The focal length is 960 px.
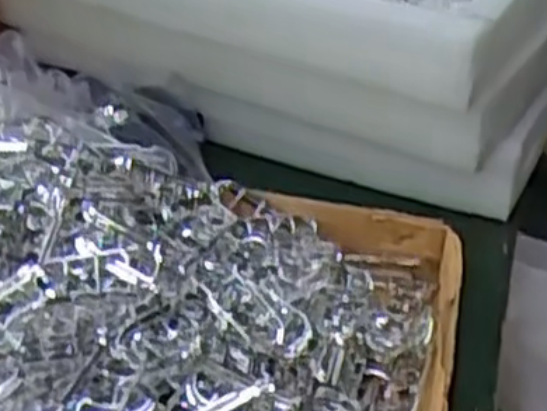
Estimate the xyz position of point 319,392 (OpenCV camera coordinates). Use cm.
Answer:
(1.8, 7.3, 38.2)

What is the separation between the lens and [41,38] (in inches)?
25.22

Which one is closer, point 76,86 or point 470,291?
point 470,291

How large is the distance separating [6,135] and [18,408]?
0.675ft

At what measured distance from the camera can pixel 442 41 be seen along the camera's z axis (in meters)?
0.486

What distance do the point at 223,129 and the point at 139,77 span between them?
64 millimetres

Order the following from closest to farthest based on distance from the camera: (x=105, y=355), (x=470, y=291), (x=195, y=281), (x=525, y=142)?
(x=105, y=355), (x=195, y=281), (x=470, y=291), (x=525, y=142)

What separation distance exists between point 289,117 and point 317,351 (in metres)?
0.207

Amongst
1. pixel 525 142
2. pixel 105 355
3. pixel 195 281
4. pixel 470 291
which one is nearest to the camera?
pixel 105 355

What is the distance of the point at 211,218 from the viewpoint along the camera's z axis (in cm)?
48.4

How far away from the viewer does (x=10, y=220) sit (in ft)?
1.378

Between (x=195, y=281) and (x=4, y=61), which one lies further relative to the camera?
(x=4, y=61)

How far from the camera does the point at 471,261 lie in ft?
1.697

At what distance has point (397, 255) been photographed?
49.6 cm

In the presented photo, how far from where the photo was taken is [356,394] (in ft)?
1.378

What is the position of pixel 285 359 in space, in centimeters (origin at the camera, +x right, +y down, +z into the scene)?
(0.5, 6.3, 39.7)

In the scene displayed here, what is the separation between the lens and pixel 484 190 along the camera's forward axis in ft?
1.836

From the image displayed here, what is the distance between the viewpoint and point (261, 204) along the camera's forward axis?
505mm

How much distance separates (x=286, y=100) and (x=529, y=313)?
57.8cm

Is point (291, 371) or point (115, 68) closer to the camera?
point (291, 371)

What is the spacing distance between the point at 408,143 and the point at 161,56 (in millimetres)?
165

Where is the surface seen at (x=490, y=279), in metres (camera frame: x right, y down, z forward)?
(0.117, 0.040, 0.514)

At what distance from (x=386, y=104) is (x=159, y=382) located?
22.6 centimetres
